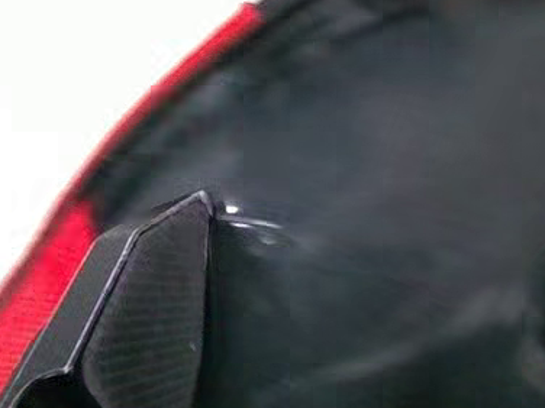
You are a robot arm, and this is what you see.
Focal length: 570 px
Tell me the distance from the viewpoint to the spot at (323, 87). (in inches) 4 in
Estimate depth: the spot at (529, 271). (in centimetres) 9 cm
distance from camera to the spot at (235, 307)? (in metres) 0.10 m
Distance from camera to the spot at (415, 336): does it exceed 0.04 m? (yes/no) Yes
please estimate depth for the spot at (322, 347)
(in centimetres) 10 cm
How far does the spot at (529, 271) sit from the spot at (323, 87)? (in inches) 2 in
